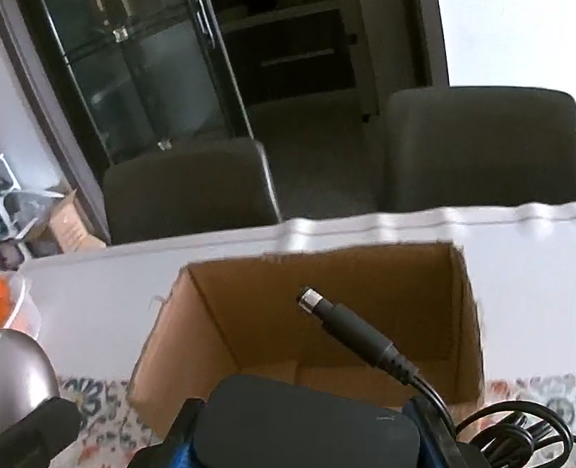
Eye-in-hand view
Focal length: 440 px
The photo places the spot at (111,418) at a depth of 0.4 m.
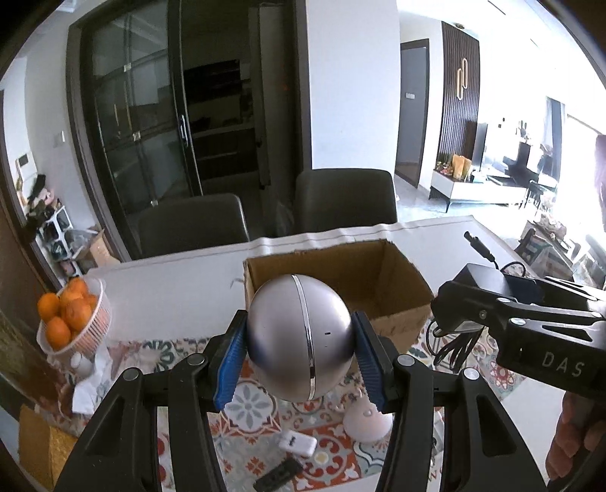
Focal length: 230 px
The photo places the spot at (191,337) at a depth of 0.4 m.
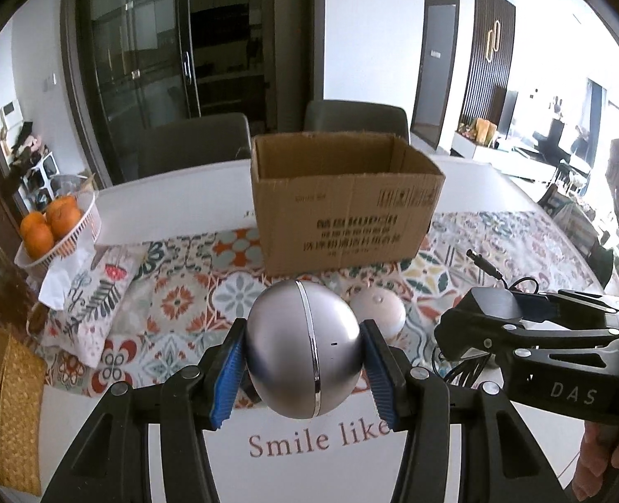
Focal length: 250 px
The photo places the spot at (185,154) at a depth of 0.6 m.
